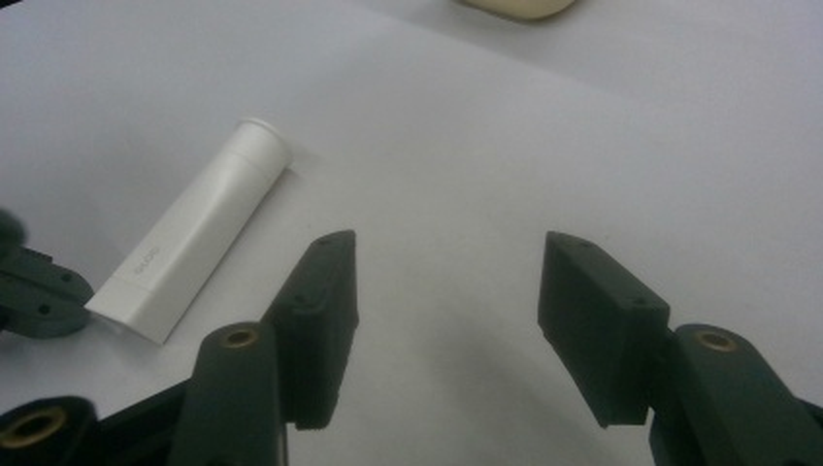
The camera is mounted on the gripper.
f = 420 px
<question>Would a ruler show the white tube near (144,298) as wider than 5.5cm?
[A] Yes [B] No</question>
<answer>B</answer>
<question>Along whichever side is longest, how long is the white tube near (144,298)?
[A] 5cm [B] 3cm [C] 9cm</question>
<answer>C</answer>
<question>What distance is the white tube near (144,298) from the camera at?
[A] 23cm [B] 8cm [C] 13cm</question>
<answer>C</answer>
